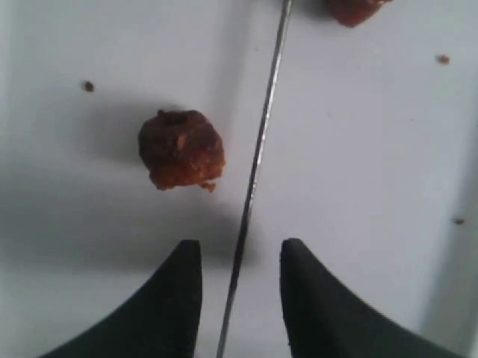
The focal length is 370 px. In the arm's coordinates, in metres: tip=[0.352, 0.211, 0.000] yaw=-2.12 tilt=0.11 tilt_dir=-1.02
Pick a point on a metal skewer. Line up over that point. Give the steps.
Metal skewer: pixel (241, 242)
Where the gripper would land: (239, 249)
Error right in the image ≈ 0.000 m
Error up in the image ≈ 0.002 m
Image right, in the arm's axes = (cos(yaw), sin(yaw)) = (cos(-2.12), sin(-2.12)) = (-0.522, -0.853)
Image up, in the arm's axes = (-sin(yaw), cos(yaw)) = (0.853, -0.522)
Move = error right × image right + error up × image up = 0.000 × (-0.522, -0.853) + 0.002 × (0.853, -0.522) = (0.002, -0.001) m
New position = tip + move = (0.352, 0.211) + (0.002, -0.001) = (0.354, 0.210) m
Length of the move = √(0.002² + (-0.001)²) = 0.002 m
Lined up already (within 0.02 m)? 0.002 < 0.02, so yes
